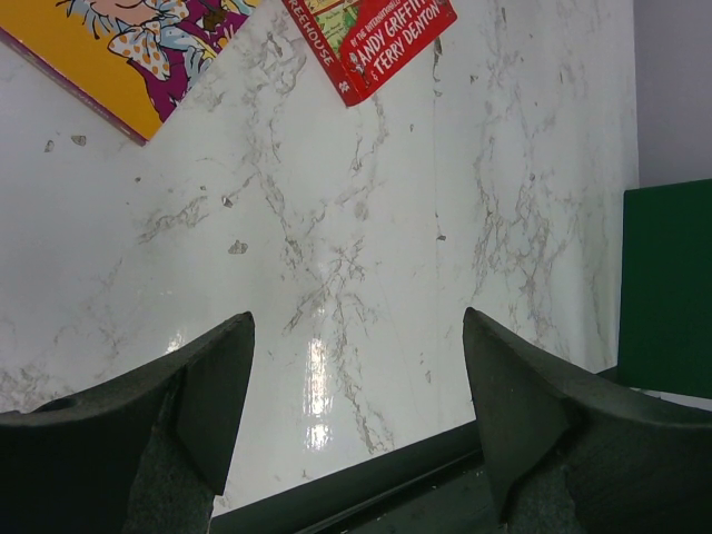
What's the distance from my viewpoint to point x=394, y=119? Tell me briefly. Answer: Point x=394, y=119 sits about 12.5 in away.
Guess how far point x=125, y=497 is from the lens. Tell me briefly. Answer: Its depth is about 2.8 in.
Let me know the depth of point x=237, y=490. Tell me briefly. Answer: Looks like 9.1 in.
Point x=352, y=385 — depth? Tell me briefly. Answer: Point x=352, y=385 sits about 11.2 in away.
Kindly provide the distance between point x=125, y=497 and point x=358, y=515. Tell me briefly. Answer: About 10.1 in.
